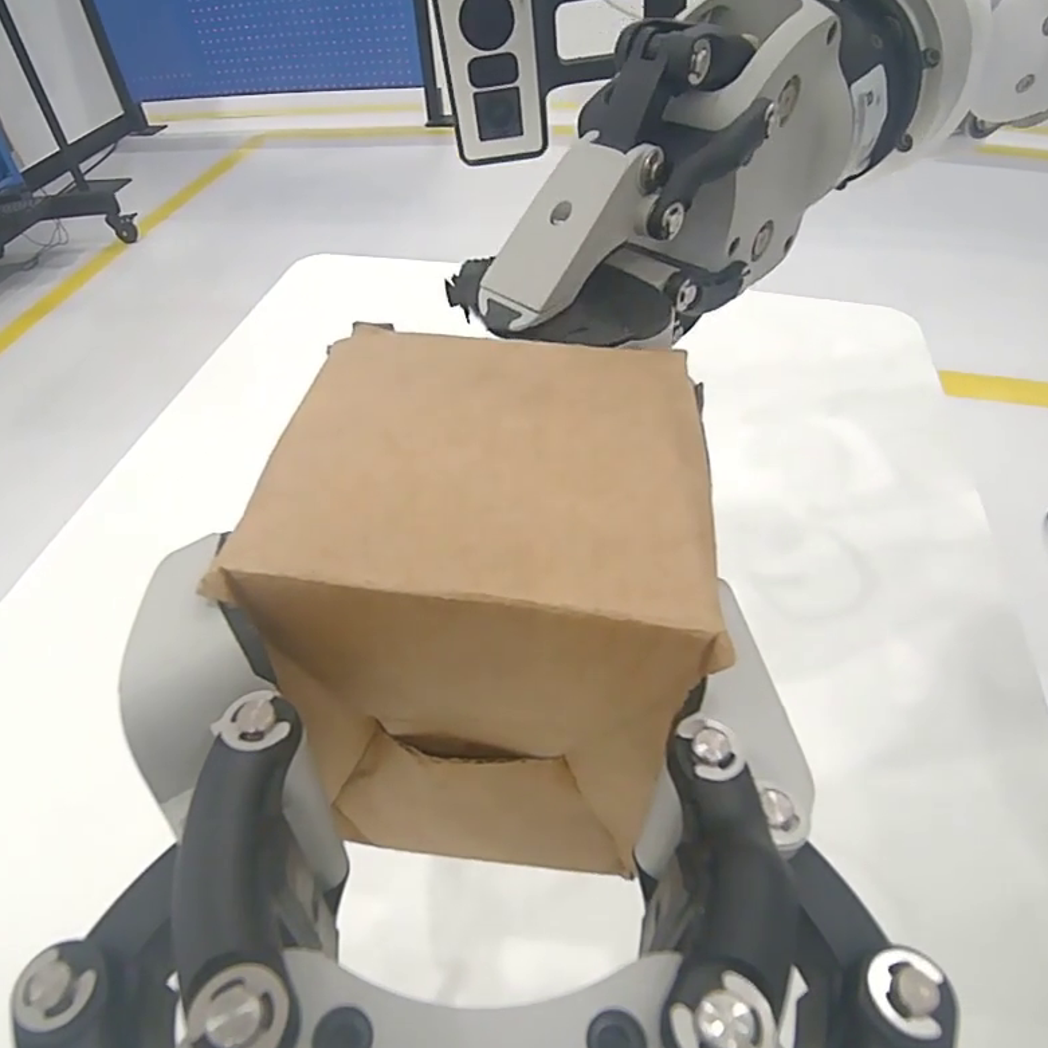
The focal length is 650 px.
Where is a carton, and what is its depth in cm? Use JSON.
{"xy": [485, 565], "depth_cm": 9.8}
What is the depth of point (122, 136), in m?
2.952
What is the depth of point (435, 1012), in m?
0.060
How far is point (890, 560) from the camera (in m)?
0.381
